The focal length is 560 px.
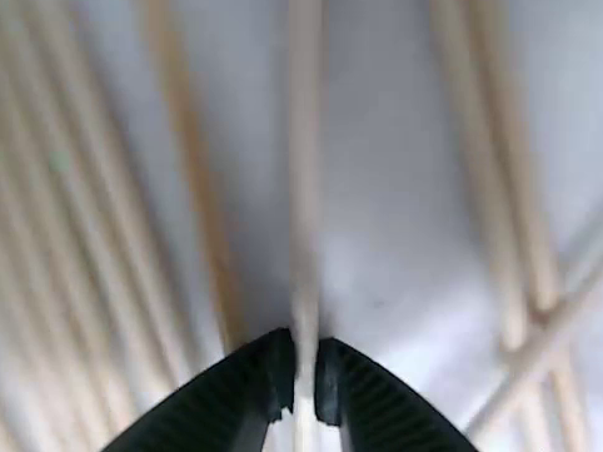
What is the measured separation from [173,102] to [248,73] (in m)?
0.02

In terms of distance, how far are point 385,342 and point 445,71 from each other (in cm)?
6.3

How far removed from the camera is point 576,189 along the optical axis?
118mm

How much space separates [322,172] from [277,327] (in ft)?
0.13

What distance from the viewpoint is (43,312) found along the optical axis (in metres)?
0.13

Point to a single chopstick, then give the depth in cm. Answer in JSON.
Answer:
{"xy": [305, 202], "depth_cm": 12.3}

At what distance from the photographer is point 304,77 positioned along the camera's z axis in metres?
0.11

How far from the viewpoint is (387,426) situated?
0.10 meters

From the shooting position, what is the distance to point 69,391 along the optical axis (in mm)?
137

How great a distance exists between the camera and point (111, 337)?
133 mm

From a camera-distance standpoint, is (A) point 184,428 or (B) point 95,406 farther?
(B) point 95,406

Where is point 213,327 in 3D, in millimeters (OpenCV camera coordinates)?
(-21, 24, 134)

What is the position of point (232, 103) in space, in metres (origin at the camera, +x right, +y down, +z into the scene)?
(-0.014, -0.025, 0.117)

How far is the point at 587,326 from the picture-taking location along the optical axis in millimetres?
130

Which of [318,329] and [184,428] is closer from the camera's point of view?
[184,428]

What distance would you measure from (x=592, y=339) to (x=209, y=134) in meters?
0.10

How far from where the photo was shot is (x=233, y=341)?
5.32 inches
